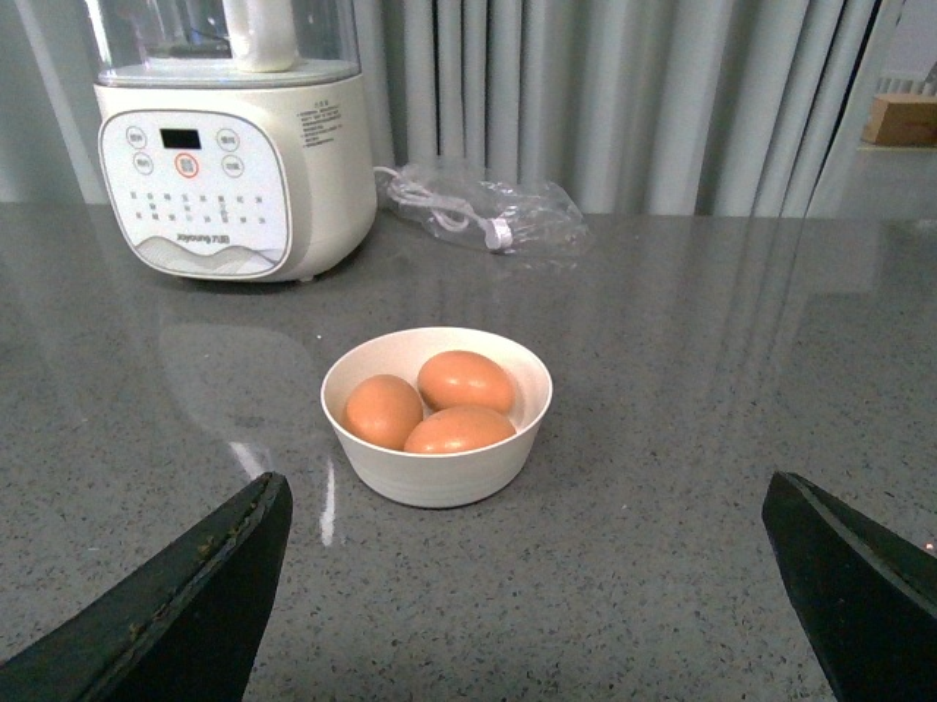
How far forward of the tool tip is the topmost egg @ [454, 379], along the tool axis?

About 20.1 cm.

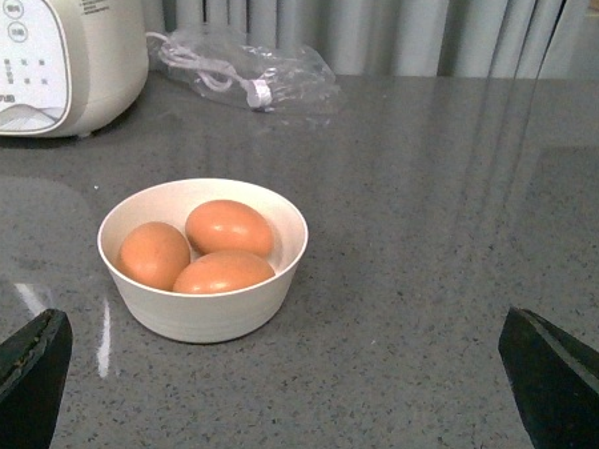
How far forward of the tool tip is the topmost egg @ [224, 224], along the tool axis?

About 20.1 cm.

